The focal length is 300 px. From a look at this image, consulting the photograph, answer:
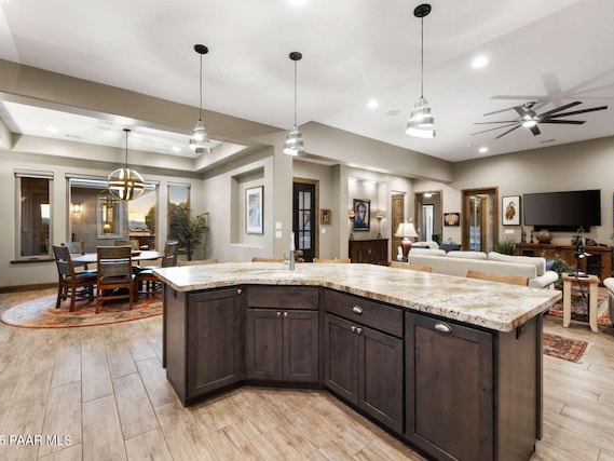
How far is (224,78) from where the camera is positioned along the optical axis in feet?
11.4

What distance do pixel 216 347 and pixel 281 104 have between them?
3.22m

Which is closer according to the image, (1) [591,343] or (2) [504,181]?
(1) [591,343]

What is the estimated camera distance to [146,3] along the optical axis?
2349mm

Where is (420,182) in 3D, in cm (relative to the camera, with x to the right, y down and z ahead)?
(375, -157, 993)

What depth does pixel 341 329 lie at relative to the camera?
2.12 m

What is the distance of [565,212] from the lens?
7.07 metres

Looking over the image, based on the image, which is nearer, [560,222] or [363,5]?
[363,5]

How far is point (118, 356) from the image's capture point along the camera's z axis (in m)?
3.06

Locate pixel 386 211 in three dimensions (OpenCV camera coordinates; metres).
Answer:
(2.42, -0.59, 9.07)

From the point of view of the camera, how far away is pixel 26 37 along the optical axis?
108 inches

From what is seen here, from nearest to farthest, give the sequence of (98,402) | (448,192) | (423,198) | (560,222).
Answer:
1. (98,402)
2. (560,222)
3. (448,192)
4. (423,198)

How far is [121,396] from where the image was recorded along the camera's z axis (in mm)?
2355

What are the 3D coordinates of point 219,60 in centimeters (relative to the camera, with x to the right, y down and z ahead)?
(-90, -175, 312)

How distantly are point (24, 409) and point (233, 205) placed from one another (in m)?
5.17

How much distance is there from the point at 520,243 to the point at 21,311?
33.7 ft

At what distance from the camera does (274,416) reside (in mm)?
2089

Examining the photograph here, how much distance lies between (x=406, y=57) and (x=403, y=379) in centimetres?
294

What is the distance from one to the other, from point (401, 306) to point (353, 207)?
22.8 ft

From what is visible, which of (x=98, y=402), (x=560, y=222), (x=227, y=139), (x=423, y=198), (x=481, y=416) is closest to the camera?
(x=481, y=416)

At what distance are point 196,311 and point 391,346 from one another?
1334mm

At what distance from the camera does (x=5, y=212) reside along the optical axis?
19.6ft

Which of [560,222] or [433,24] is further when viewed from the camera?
[560,222]
